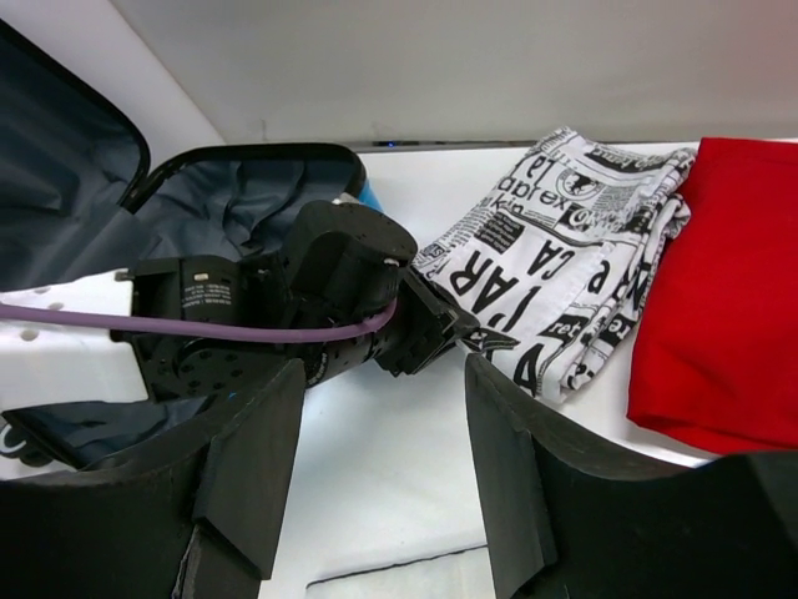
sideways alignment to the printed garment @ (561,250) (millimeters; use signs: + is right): 157
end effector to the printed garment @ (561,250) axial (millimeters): 254
